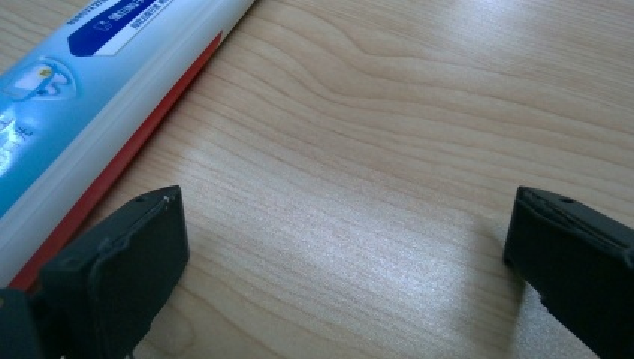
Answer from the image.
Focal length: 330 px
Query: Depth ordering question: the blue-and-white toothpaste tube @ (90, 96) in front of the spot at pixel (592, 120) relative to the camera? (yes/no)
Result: yes
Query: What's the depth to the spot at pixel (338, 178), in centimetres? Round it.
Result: 11 centimetres
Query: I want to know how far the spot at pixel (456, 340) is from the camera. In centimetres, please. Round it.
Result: 9 centimetres
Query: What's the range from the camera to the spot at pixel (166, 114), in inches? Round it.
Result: 5 inches
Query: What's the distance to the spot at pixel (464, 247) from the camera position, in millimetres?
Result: 98 millimetres
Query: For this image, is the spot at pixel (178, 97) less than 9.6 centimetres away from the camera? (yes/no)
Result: no
